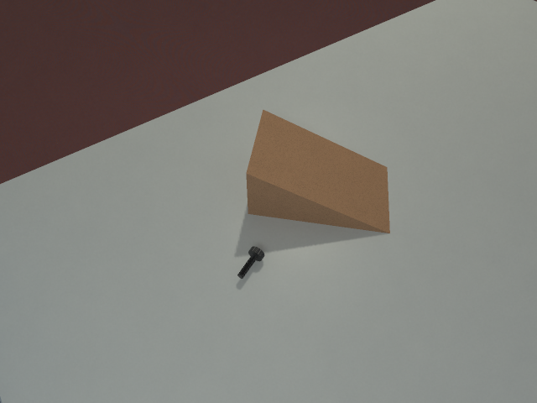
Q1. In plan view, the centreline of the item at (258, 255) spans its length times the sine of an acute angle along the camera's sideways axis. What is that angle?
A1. 30°

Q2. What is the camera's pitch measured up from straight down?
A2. 38°

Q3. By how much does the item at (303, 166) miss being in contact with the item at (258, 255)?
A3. 6 cm

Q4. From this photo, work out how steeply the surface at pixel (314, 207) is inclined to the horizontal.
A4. 90°

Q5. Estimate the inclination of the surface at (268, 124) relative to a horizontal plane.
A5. 23°

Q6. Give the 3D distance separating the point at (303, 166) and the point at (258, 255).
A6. 13 cm

